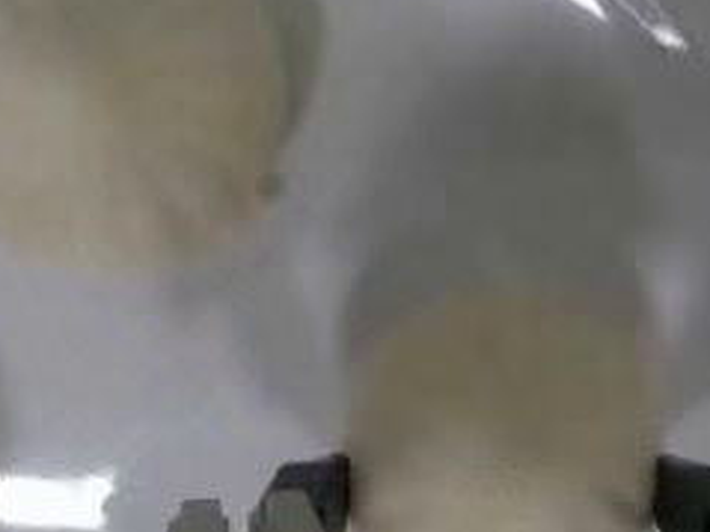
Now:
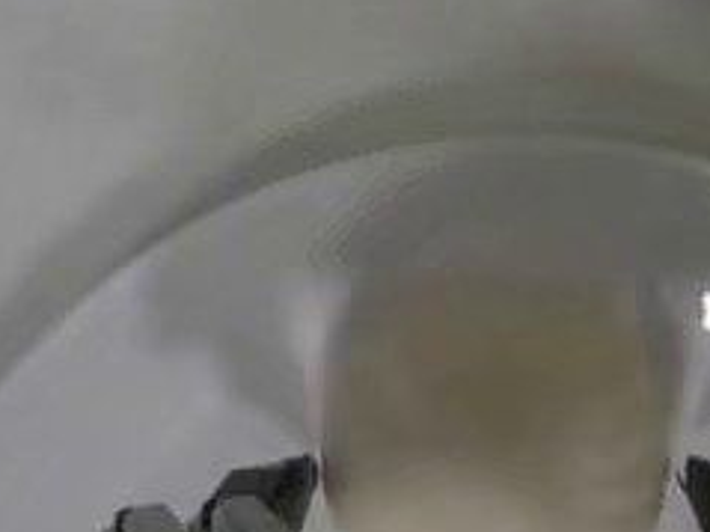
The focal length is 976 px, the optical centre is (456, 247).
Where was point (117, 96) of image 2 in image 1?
out of view
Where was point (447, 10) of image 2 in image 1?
out of view
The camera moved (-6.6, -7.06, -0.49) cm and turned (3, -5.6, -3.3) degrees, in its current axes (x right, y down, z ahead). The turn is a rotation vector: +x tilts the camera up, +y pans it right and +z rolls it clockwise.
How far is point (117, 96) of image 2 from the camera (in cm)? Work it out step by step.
In image 1: out of view, so can't triangulate
Estimated depth ≈ 24.1 cm
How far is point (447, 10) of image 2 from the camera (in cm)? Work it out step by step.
In image 1: out of view, so can't triangulate
Estimated depth ≈ 24.6 cm
